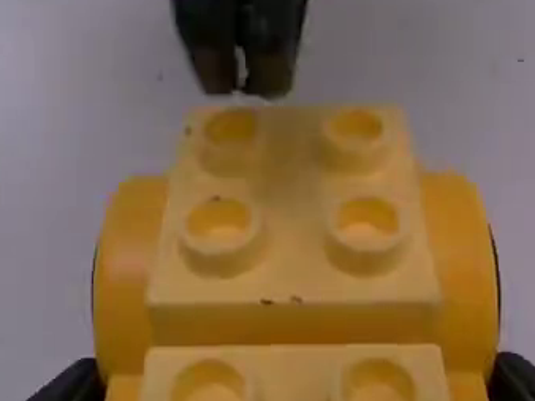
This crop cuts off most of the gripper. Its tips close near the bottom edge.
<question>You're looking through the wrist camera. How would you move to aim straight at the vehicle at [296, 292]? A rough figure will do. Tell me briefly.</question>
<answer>About 0 inches left and 1 inch up.</answer>
